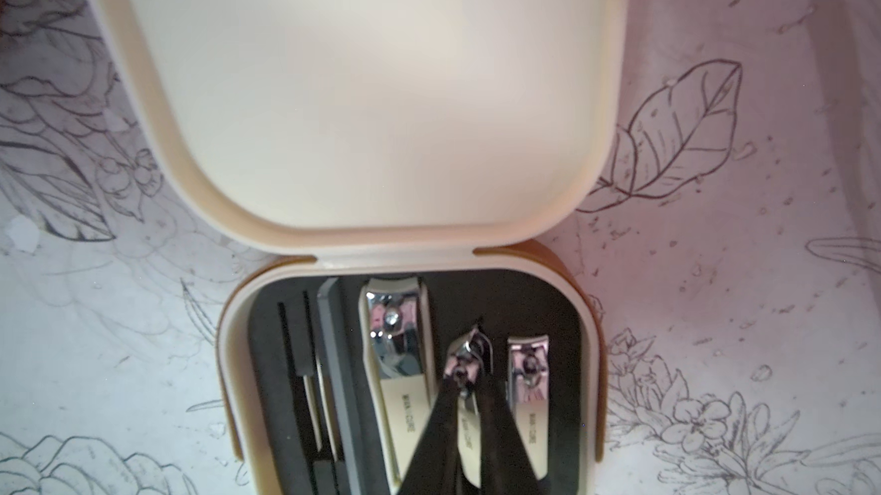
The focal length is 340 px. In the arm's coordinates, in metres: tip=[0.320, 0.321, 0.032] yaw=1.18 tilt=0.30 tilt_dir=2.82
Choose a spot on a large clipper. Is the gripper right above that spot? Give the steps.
Large clipper: pixel (399, 343)
Spot straight below the gripper: (472, 396)
Offset right in the image ≈ -0.020 m
Offset up in the image ≈ 0.015 m
Image right, in the arm's axes = (cos(yaw), sin(yaw)) = (cos(1.18), sin(1.18)) = (0.381, 0.925)
Image up, in the arm's axes = (-sin(yaw), cos(yaw)) = (-0.925, 0.381)
Move = offset right × image right + offset up × image up = -0.020 × (0.381, 0.925) + 0.015 × (-0.925, 0.381) = (-0.021, -0.013) m
Target = tip + move = (0.320, 0.321) + (-0.021, -0.013) = (0.299, 0.308) m
Length of the move = √((-0.021)² + (-0.013)²) = 0.025 m
Lined up (within 0.02 m)? 0.025 ≥ 0.02, so no
